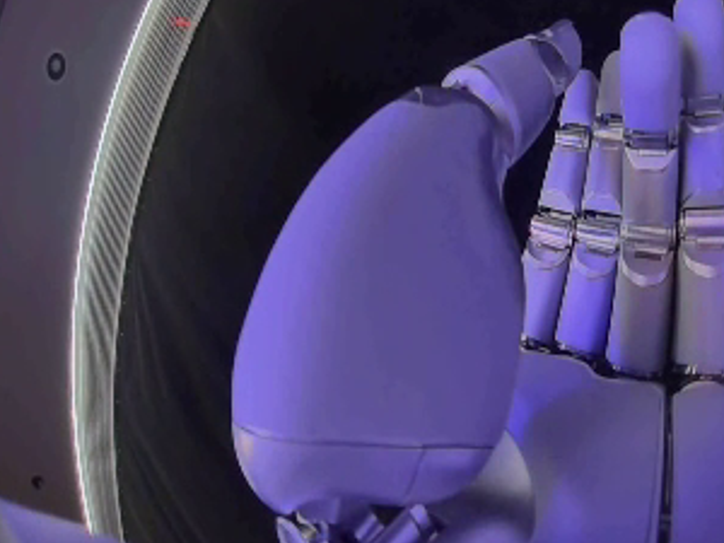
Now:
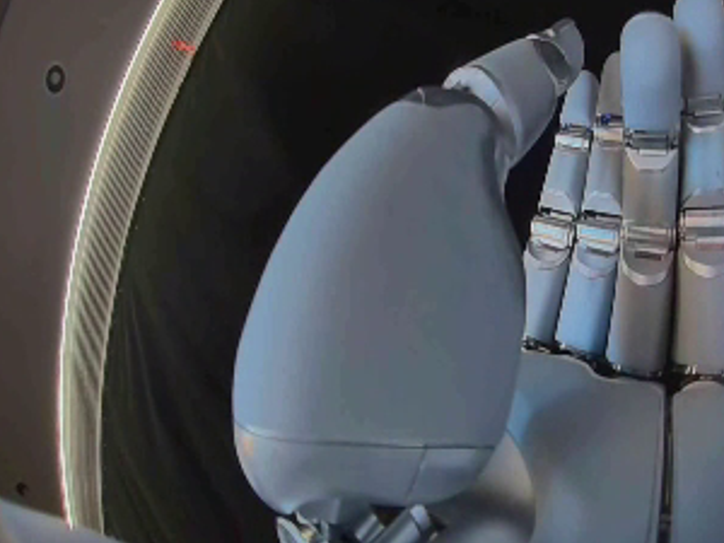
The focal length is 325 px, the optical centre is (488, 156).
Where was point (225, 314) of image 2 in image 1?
[232, 285]
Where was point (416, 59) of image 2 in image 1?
[418, 19]
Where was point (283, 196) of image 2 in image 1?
[287, 163]
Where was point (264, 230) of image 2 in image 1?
[269, 198]
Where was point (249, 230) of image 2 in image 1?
[254, 199]
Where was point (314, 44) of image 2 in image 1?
[315, 10]
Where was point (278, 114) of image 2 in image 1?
[280, 82]
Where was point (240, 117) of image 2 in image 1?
[242, 87]
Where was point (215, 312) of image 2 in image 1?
[222, 283]
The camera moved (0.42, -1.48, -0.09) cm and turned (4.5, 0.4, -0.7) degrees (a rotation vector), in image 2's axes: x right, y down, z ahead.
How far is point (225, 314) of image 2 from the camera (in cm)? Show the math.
Same point in image 1: (232, 285)
Lens distortion: too large to triangulate
Depth by eye ≈ 61.5 cm
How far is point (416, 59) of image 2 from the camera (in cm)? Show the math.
Same point in image 1: (418, 19)
Lens distortion: too large to triangulate
Depth by eye ≈ 69.5 cm
